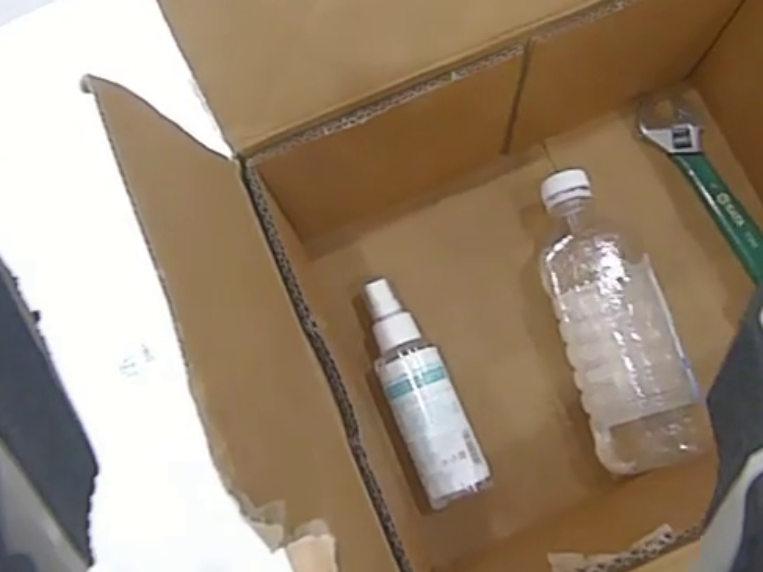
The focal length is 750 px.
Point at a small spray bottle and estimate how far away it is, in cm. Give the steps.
Pixel: (415, 381)
Edge pixels: (373, 281), (464, 496)
Span in the image = √((464 − 373)² + (496 − 281)²) = 233 px
True span ≈ 14.0 cm
Depth = focal length × true span / span in the image = 750 × 14.0 / 233 = 45.1 cm
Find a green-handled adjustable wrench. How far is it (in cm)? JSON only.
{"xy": [666, 123], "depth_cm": 51.0}
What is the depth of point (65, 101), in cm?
54.7
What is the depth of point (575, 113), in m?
0.489
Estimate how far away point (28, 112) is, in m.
0.546
